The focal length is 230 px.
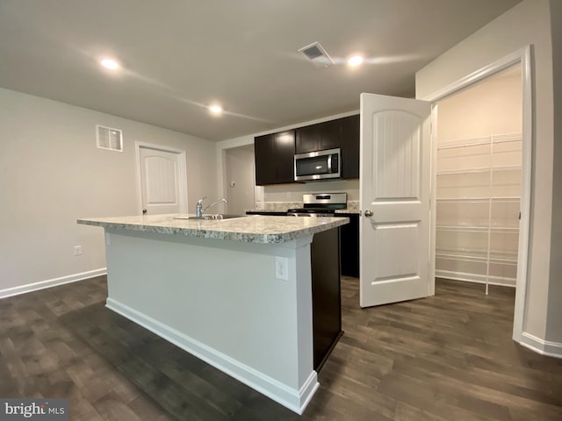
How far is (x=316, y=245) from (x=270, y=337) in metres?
0.56

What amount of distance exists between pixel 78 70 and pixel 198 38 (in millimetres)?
1344

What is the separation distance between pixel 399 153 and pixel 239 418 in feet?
7.47

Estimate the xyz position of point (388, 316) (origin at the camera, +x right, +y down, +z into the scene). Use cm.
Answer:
(95, 94, 201)

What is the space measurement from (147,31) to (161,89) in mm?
937

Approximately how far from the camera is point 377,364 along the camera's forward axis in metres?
1.42

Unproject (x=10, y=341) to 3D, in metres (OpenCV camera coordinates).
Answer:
(-2.04, 0.99, 1.70)

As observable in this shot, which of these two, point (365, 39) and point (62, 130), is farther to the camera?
point (62, 130)

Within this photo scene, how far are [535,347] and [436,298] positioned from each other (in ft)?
2.66

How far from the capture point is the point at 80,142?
119 inches

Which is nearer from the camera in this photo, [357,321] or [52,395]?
[52,395]

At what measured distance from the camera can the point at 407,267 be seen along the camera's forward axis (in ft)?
7.36

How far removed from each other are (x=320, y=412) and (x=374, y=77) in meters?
2.84

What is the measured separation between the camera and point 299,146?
365 centimetres

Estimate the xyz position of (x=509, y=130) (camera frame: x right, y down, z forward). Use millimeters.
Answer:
(2555, -897, 2529)

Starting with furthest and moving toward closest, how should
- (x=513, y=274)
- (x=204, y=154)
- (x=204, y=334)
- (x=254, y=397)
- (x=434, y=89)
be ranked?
(x=204, y=154)
(x=513, y=274)
(x=434, y=89)
(x=204, y=334)
(x=254, y=397)

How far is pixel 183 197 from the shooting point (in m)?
4.29

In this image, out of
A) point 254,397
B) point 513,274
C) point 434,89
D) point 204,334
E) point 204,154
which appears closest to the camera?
point 254,397

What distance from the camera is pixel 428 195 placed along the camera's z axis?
7.41 ft

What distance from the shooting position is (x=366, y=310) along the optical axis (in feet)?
6.95

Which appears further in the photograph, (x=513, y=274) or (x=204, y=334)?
(x=513, y=274)

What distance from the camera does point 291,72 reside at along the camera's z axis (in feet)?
7.48

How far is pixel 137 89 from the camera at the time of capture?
2533 millimetres
